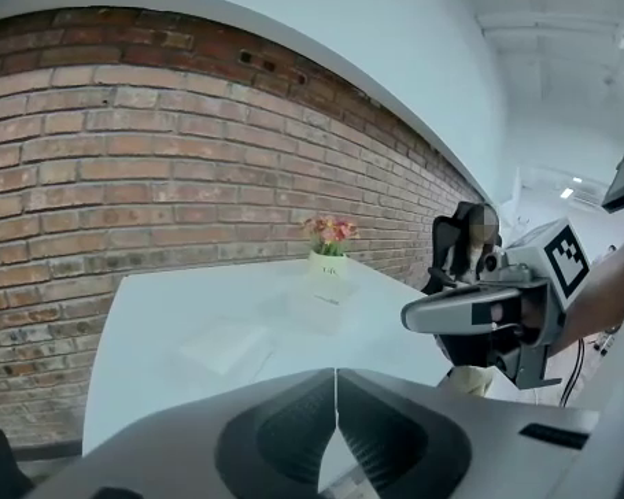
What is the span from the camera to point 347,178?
0.833 m

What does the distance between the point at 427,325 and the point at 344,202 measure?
758mm

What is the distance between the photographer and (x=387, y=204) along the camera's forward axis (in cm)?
103.8

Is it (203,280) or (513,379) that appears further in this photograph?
(203,280)

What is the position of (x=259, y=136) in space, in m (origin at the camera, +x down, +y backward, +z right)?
(-0.342, -0.593, -0.161)

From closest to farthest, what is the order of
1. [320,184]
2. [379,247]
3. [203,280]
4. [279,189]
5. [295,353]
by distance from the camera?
[295,353] < [203,280] < [279,189] < [320,184] < [379,247]

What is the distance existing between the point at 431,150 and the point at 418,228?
1.745ft

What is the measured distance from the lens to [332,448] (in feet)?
0.538

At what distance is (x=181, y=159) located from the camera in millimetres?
491

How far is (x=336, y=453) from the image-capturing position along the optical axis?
159mm

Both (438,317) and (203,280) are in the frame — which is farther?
(203,280)

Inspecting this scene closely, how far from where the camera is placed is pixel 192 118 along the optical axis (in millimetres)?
474

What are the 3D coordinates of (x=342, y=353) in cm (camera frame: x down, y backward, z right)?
(17.5, -32.0, 4.9)

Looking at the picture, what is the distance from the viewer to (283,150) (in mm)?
647

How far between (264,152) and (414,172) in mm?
917

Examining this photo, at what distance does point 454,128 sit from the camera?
1020 mm

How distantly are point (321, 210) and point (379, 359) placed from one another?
0.607m

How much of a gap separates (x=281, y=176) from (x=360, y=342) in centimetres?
55.5

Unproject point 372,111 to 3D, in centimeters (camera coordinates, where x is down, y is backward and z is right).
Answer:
(-60.9, -80.3, 24.7)

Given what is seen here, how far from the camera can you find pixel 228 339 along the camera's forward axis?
24.0 cm

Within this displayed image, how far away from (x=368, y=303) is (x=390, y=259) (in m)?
0.778

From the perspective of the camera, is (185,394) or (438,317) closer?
(438,317)

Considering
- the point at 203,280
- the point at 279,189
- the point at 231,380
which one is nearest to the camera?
the point at 231,380
